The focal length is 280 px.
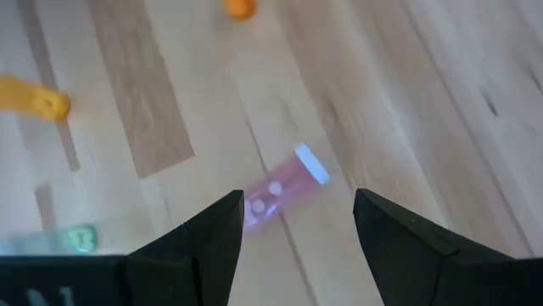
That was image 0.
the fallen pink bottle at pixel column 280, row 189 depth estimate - 17.6 cm
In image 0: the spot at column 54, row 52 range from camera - 21.9 cm
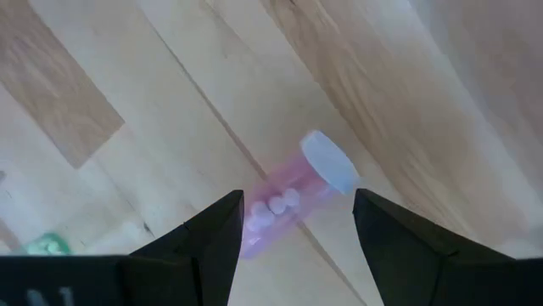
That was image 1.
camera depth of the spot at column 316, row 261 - 13.5 cm
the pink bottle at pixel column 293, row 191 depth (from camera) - 12.8 cm
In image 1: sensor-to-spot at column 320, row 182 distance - 12.4 cm
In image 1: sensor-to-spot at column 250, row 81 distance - 11.8 cm
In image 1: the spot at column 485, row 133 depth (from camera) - 10.5 cm
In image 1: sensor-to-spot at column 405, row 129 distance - 11.0 cm
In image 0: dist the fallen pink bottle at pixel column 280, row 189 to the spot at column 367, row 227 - 8.8 cm
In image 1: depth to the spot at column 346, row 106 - 11.2 cm
